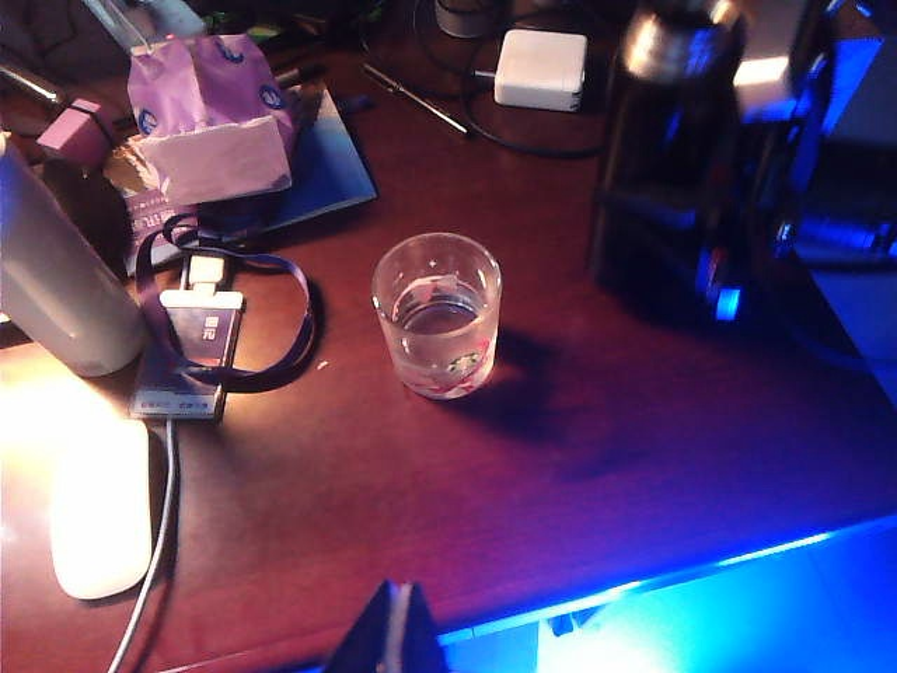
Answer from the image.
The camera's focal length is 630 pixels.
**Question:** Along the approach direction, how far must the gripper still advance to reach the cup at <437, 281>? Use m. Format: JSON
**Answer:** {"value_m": 0.326}

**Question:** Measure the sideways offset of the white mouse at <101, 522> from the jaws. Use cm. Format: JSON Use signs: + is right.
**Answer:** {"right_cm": -21.5}

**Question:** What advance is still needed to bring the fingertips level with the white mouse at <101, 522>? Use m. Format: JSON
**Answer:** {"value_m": 0.224}

